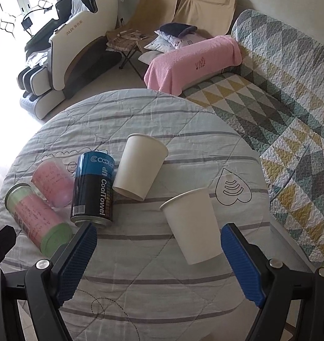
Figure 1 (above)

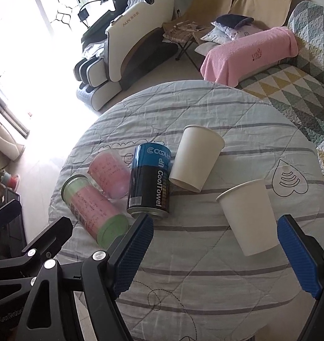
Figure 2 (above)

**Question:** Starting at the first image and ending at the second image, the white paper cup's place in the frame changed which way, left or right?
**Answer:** right

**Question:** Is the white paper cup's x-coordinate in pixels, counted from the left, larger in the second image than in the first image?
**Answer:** yes

